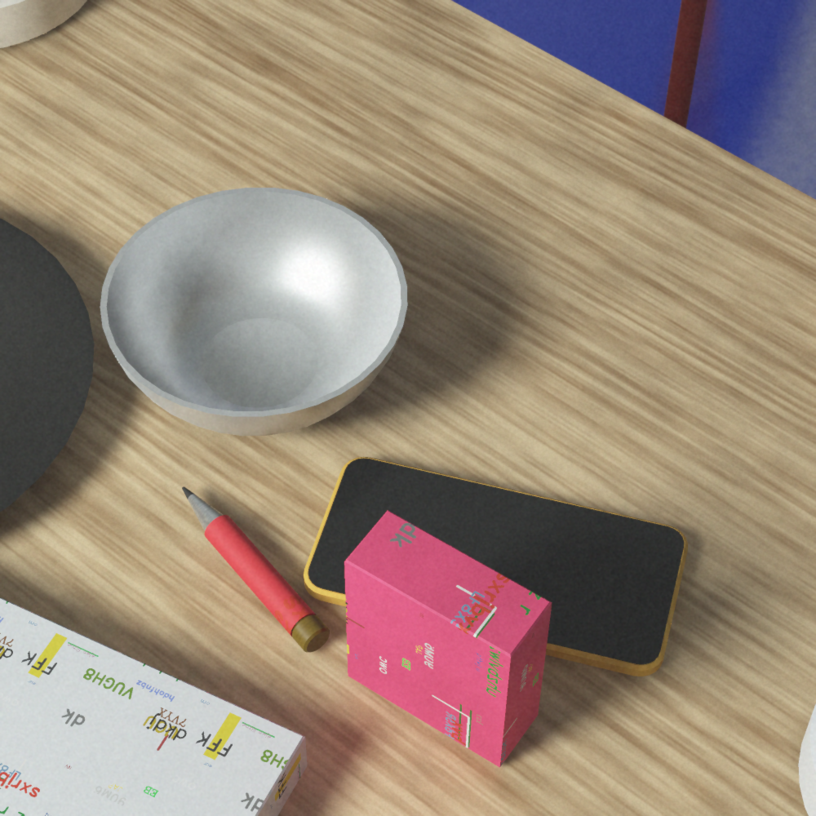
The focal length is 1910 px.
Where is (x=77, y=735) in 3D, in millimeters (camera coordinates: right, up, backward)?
(-133, -132, -768)

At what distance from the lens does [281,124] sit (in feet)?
3.37

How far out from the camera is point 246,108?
103.5 cm

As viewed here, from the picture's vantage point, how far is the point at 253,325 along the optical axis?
0.93 m

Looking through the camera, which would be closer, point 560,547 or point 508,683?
point 508,683

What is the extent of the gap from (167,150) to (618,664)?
385 millimetres

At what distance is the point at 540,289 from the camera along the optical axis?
95.6 centimetres

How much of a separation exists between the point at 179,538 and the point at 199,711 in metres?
0.11

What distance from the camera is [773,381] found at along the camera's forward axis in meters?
0.92

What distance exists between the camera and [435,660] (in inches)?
29.87

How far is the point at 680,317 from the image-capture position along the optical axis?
3.100ft

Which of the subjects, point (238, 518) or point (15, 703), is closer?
point (15, 703)

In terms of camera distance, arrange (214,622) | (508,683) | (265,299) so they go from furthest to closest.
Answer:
(265,299)
(214,622)
(508,683)

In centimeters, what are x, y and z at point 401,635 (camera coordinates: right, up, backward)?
(-0.3, -9.0, -76.1)

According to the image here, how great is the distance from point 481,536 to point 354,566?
11.9 cm

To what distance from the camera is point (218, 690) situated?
2.663ft

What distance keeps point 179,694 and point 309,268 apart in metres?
0.25
